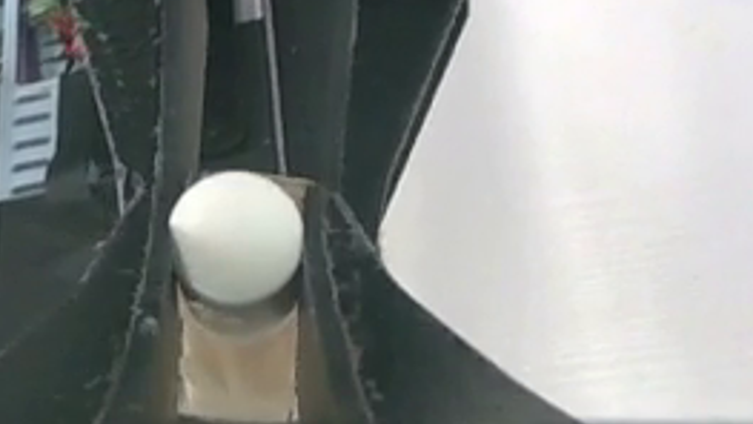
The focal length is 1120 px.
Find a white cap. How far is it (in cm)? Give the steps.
Pixel: (233, 224)
Edges: (224, 172), (253, 301)
Apparent span = sqrt((253 - 224)**2 + (301 - 172)**2) = 132 px
Actual span ~ 1.5 cm
Distance = focal length * actual span / apparent span = 1120 * 1.5 / 132 = 12.7 cm
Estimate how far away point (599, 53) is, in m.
0.457
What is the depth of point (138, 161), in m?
0.160
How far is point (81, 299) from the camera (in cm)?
10.5
